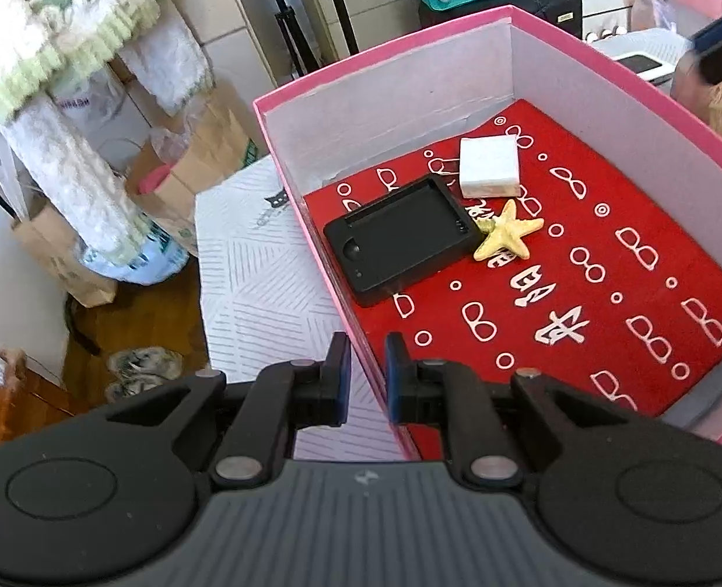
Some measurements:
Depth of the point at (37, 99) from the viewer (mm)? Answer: 461 mm
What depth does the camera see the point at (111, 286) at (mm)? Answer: 1077 mm
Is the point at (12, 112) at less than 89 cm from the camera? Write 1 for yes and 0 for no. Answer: 1
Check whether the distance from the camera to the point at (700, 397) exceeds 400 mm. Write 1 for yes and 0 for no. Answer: 0
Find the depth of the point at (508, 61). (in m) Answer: 0.302 m
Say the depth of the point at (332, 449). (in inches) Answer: 9.0 in
